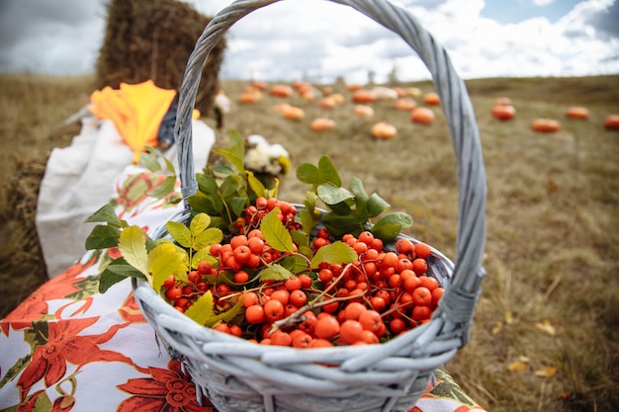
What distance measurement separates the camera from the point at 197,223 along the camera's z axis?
0.73m

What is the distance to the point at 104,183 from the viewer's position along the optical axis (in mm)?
1746

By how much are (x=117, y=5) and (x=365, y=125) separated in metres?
2.27

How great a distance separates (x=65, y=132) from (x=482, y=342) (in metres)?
2.47

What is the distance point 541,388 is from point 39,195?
2.07 meters

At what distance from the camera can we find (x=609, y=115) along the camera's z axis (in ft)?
15.4

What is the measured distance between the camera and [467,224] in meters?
0.49

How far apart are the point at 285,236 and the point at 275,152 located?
1.14m

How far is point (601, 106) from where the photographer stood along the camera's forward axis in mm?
5316

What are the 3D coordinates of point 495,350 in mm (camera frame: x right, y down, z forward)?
(690, 535, 1473)

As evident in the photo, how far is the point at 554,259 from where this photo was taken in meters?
2.01

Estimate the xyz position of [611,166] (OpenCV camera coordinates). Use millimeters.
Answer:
(2382, -312, 3135)

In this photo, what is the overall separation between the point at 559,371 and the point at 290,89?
458cm

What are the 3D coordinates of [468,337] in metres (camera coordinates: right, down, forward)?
(0.21, 0.18, 0.53)

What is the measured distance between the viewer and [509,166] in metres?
3.12

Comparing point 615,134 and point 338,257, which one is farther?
point 615,134

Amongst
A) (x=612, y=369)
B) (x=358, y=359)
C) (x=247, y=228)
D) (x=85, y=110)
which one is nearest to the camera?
(x=358, y=359)

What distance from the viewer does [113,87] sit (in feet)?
9.07

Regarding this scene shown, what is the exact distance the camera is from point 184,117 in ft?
2.72

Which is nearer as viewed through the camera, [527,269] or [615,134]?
[527,269]

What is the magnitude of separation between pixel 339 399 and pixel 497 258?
1.78 metres

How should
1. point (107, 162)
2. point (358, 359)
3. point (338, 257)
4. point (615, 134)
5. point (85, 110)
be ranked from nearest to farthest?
point (358, 359)
point (338, 257)
point (107, 162)
point (85, 110)
point (615, 134)
